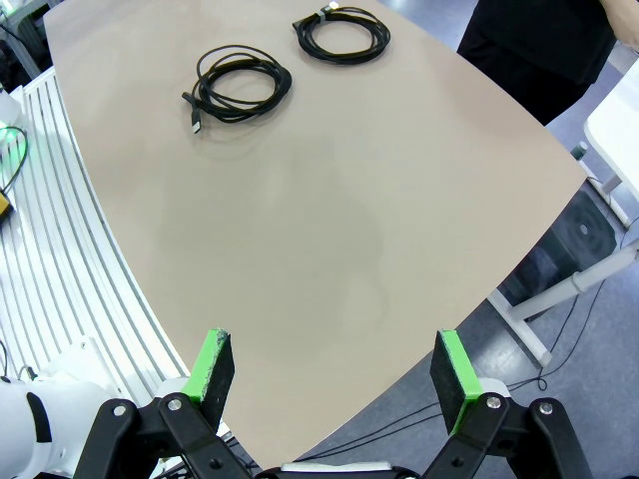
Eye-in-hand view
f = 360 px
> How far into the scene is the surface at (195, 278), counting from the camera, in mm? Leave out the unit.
370
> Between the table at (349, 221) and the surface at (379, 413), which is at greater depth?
surface at (379, 413)
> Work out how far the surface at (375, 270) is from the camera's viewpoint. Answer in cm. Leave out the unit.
37.9
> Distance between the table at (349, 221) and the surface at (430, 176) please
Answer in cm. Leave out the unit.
12.2
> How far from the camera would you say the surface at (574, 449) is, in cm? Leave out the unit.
6.5
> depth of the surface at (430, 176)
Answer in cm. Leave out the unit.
42.5
